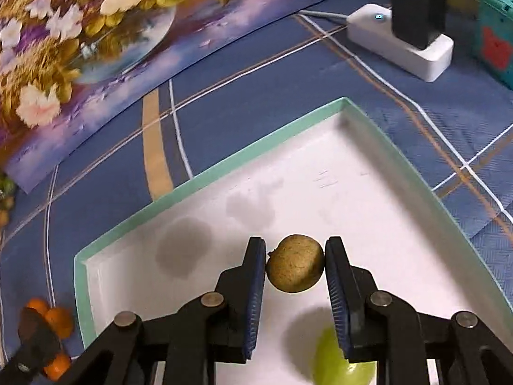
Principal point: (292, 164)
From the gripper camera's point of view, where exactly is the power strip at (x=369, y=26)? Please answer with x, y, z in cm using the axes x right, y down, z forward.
(8.3, -15.5, 27.0)
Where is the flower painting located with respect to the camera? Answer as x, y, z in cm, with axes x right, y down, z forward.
(-26.5, -21.2, 23.5)
